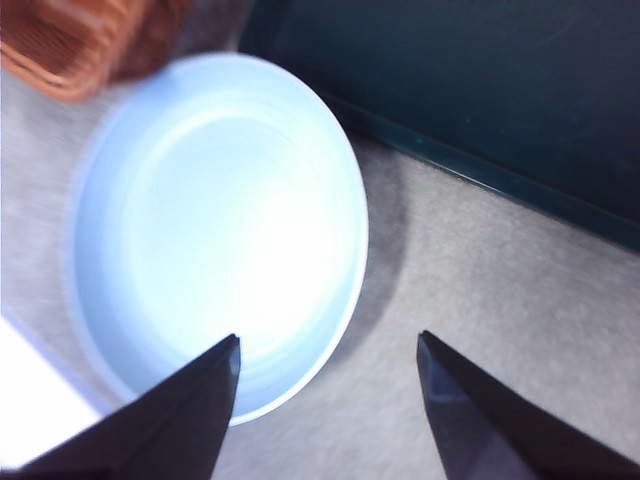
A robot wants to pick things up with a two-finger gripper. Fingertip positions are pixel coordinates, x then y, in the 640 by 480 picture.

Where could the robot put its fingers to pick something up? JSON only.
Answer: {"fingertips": [[334, 220], [396, 227]]}

